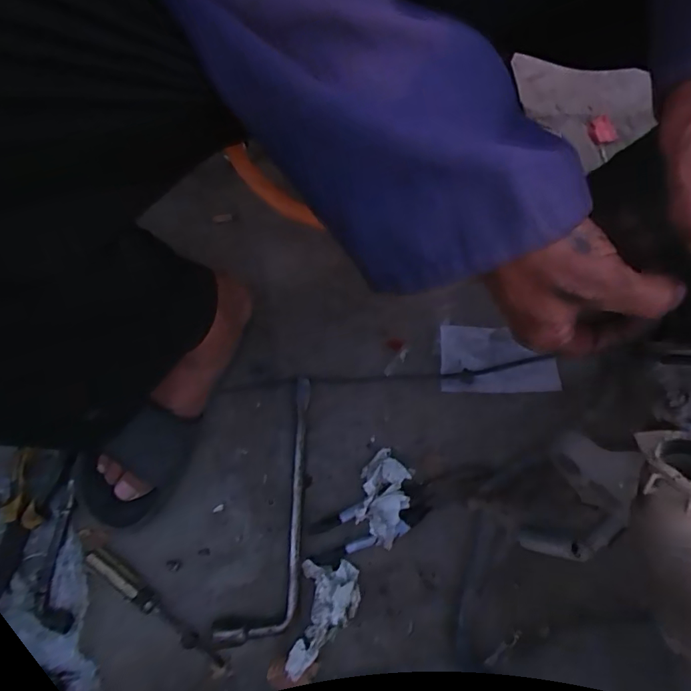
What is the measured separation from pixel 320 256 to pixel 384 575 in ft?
1.189

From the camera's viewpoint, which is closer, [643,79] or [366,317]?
[366,317]

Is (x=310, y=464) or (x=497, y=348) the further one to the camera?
(x=497, y=348)

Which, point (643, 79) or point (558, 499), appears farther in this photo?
point (643, 79)

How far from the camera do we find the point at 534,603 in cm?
52.1

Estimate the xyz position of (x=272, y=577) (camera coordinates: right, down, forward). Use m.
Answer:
(-0.072, 0.227, 0.503)

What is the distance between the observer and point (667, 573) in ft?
0.733

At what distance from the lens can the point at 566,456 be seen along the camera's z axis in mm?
378

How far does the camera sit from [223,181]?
0.624 m

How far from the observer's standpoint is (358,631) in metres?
0.497

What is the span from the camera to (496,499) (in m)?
0.487

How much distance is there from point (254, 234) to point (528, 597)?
0.500 meters

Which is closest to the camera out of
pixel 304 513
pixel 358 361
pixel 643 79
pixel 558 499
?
pixel 558 499

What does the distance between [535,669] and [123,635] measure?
381mm

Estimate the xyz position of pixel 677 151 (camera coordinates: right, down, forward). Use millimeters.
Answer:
(149, -87, 229)

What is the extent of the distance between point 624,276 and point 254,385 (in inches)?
15.57

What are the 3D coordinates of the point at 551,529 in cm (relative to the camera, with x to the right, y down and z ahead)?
(16.3, 14.6, 40.6)

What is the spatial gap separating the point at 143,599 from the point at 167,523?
0.066m

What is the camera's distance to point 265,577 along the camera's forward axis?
502 millimetres

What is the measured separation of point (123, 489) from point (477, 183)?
0.418 meters

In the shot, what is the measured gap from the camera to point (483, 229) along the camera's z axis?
0.241 meters

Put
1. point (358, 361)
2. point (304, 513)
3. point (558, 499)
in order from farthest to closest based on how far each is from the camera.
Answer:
point (358, 361) > point (304, 513) > point (558, 499)

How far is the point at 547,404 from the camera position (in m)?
0.584
